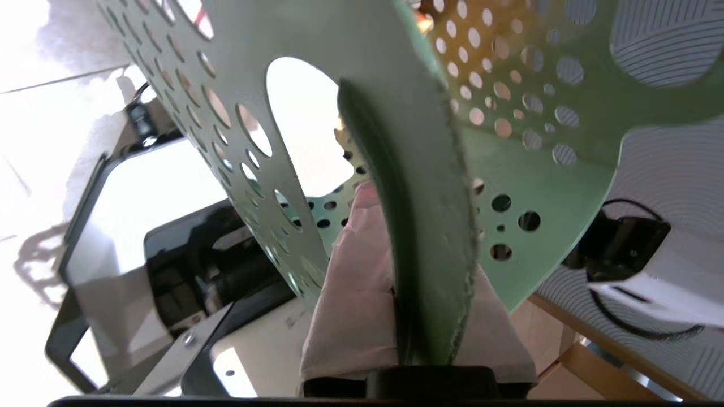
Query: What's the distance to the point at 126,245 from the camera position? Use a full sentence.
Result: From the lens, the point at 126,245 is about 46.3 centimetres away.
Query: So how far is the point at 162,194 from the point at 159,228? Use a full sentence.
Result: A straight line from the point at 162,194 to the point at 159,228 would be 4.9 centimetres long.
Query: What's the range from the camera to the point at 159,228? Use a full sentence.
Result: In this image, the depth of the point at 159,228 is roughly 47.5 centimetres.
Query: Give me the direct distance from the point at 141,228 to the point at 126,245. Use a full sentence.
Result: A string stretched from the point at 141,228 to the point at 126,245 would measure 2.8 centimetres.
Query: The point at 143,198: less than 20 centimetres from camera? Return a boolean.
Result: false
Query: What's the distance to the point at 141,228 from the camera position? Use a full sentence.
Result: As far as I can tell, the point at 141,228 is 46.3 centimetres from the camera.
